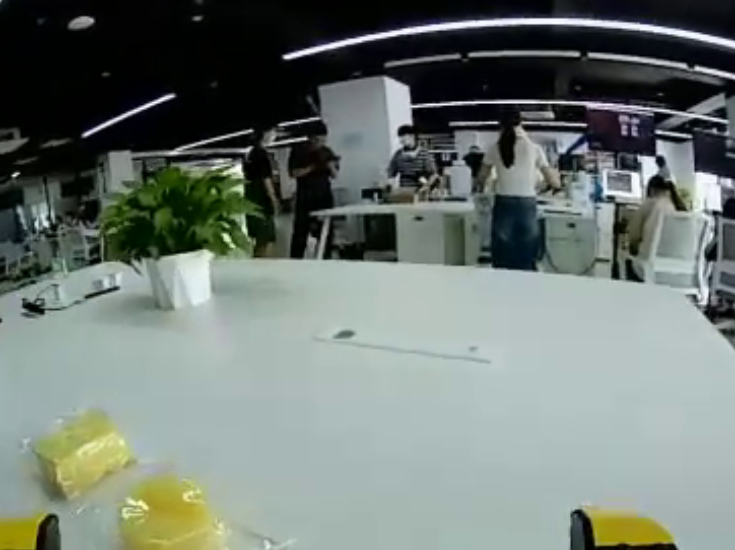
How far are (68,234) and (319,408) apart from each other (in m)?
6.24

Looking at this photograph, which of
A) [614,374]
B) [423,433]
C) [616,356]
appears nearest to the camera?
[423,433]

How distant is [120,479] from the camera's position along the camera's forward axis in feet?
1.05

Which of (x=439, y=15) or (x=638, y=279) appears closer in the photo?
(x=638, y=279)

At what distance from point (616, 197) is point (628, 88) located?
3269 millimetres

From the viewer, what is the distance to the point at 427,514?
0.964 feet

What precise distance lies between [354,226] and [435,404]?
14.732ft

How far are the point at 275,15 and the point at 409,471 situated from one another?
415.3cm

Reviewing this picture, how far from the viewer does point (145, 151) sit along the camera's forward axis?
5614mm

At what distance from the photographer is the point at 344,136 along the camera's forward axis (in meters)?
5.61

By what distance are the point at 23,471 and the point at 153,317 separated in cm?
59.1

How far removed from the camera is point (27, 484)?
0.938 ft

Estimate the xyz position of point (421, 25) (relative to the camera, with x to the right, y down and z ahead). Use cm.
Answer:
(55.8, -234.0, 350.1)

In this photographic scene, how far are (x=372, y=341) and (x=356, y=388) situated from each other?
166mm

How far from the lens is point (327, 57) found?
4.80m

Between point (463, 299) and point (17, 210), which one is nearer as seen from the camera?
point (463, 299)

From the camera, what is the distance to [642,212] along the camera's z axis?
221.8 centimetres

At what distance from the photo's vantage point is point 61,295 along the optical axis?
1.06m

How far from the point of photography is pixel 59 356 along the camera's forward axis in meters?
0.65

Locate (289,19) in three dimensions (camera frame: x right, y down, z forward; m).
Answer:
(-0.661, -2.500, 3.567)

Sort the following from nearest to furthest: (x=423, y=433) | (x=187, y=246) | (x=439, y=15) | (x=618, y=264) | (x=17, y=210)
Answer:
1. (x=423, y=433)
2. (x=187, y=246)
3. (x=618, y=264)
4. (x=439, y=15)
5. (x=17, y=210)

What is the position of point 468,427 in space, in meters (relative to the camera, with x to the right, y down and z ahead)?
(0.110, 0.158, 0.426)

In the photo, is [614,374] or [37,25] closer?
[614,374]
